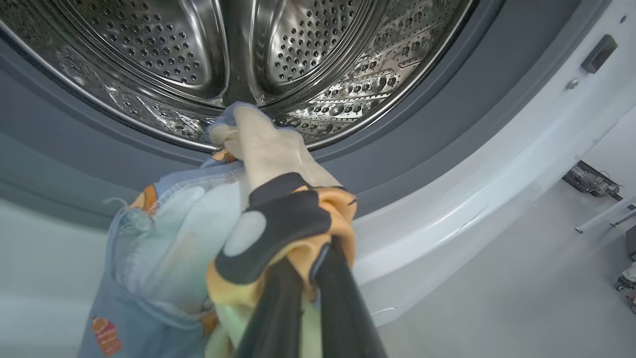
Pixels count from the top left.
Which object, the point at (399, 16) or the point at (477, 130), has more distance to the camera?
point at (399, 16)
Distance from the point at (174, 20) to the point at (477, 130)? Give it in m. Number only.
0.442
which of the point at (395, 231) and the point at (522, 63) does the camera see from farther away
point at (395, 231)
